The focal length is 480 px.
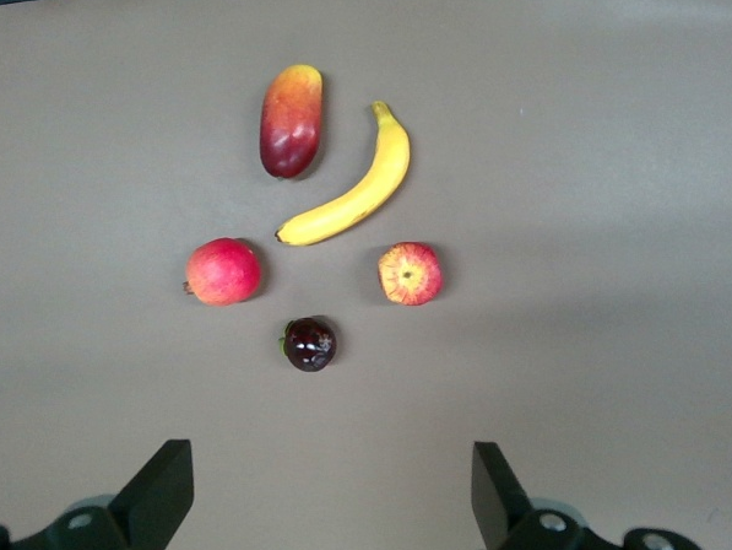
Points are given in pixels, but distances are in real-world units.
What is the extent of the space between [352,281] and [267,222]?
122 mm

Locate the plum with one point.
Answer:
(310, 343)

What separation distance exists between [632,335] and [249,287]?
441mm

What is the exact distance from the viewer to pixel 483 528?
0.431ft

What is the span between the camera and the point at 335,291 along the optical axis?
22.31 inches

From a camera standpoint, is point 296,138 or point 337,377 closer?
point 296,138

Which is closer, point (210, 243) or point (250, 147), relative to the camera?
point (210, 243)

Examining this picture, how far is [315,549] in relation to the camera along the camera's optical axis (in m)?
0.601

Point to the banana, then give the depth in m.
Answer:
(352, 195), 0.517 m

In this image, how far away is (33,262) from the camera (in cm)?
58.8

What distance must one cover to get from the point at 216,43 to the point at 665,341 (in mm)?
621

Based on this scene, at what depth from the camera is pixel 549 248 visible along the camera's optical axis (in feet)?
1.786

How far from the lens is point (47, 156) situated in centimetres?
57.4

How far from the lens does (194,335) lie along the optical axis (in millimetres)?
584

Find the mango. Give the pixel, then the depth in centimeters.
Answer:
(291, 120), 49.6 centimeters

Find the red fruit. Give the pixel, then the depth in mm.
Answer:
[224,269], 508 mm

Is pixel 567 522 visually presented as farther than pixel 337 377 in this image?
No

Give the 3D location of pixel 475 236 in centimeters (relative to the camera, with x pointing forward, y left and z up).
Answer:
(54.9, -12.5, 4.4)

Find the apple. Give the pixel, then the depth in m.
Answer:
[410,275], 0.494 m

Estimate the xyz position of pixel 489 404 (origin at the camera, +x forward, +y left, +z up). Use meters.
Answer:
(0.566, -0.148, -0.155)

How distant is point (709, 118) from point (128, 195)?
66.8cm

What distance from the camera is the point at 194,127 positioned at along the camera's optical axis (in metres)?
0.559
